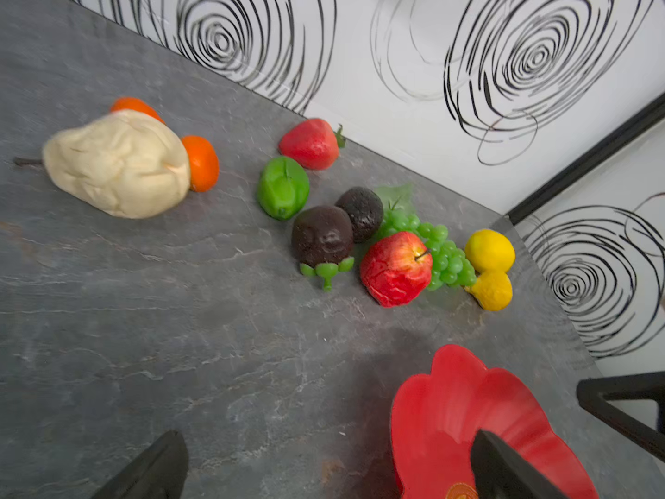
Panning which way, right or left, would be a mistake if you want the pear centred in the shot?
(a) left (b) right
(a) left
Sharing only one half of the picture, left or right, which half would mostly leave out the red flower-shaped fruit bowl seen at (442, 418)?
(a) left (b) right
(a) left
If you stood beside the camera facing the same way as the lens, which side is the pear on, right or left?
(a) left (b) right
(b) right
